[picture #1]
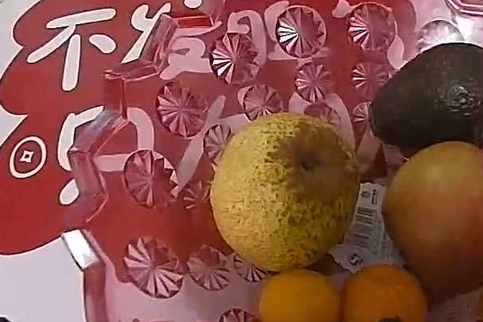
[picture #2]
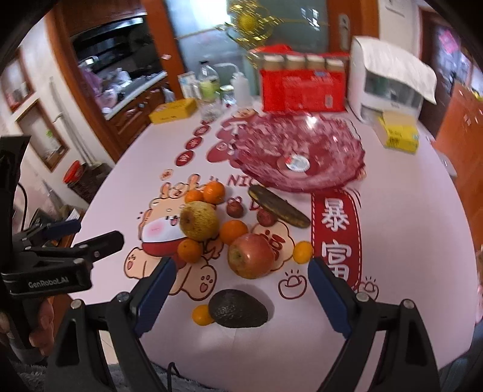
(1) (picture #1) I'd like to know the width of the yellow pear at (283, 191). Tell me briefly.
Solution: It measures about 2.4 inches.
